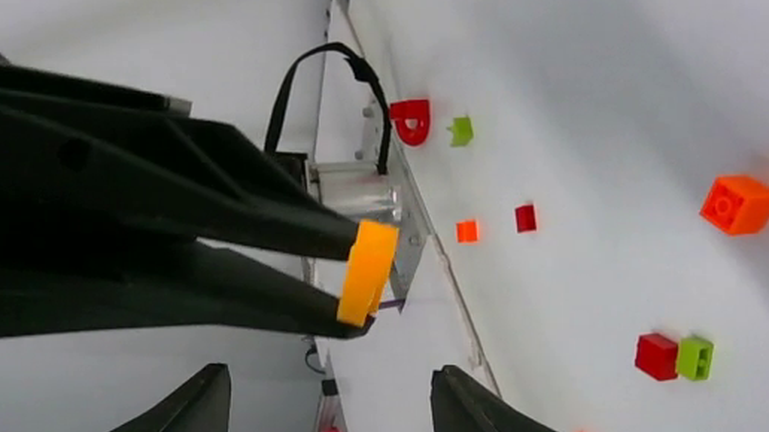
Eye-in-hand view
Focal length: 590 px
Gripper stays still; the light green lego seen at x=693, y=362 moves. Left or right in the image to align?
left
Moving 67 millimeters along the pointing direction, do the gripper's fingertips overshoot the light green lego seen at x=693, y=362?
yep
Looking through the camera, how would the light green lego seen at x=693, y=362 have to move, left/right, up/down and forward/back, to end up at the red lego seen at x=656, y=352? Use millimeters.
6 to the left, 2 up, 17 forward
